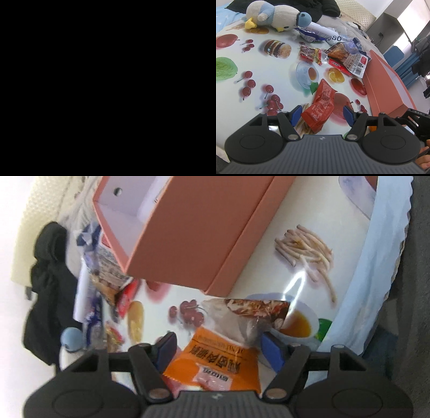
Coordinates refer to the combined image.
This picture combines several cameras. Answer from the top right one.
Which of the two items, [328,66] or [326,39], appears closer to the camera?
[328,66]

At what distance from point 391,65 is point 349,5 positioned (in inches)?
53.16

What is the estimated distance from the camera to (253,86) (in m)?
0.161

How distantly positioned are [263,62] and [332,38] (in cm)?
35.7

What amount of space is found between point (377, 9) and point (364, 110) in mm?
2192

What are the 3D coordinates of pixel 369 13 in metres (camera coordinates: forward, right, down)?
(1.458, 0.926, -1.393)

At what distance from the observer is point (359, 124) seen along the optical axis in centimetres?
7.5

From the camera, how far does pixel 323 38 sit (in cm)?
43.2

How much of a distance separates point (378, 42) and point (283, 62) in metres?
2.270

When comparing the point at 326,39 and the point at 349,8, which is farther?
the point at 349,8

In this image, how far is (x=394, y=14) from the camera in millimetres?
1121

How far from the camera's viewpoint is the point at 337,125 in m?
0.212

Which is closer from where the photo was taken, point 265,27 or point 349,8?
point 265,27

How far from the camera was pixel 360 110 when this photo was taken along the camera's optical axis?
0.290 meters

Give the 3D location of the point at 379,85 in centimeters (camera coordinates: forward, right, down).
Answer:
(32.8, 21.0, 0.6)

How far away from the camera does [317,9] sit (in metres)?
0.546

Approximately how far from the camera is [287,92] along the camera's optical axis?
200 mm
